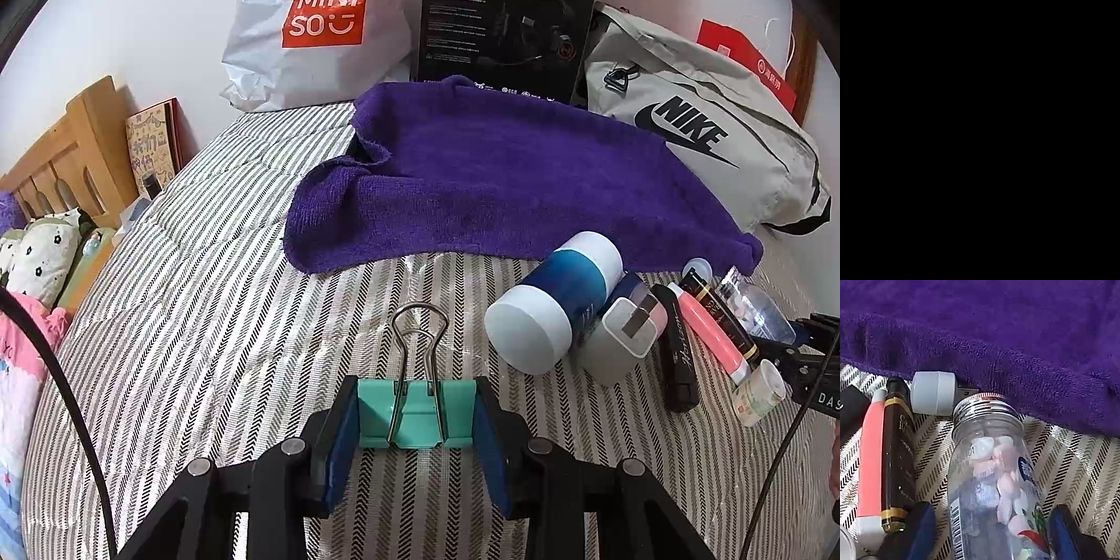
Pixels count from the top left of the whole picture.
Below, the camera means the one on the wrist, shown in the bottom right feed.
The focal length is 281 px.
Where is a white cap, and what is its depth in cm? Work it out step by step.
Position in the image: (935, 393)
Endpoints: (933, 414), (934, 371)
Apparent span = √((934 - 933)² + (414 - 371)²) = 43 px
Physical span ≈ 2.2 cm
Distance from the camera = focal length × physical span / apparent span = 281 × 2.2 / 43 = 14.4 cm
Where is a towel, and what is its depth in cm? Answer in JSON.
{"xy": [969, 301], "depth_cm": 20.1}
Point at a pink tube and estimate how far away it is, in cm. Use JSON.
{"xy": [872, 462], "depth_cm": 12.3}
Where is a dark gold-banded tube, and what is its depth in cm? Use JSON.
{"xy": [899, 457], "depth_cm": 12.0}
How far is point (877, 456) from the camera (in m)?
0.125
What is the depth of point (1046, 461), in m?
0.139
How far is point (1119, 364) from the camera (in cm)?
12.6
